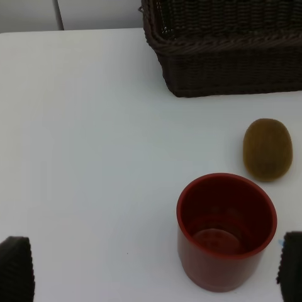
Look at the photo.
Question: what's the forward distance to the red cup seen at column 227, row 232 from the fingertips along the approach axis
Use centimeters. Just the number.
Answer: 23.2

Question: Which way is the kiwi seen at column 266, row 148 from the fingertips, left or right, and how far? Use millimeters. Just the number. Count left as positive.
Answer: -137

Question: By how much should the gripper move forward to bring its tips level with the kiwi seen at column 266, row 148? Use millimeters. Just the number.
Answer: 304

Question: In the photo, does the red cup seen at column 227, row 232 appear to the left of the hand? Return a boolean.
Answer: False

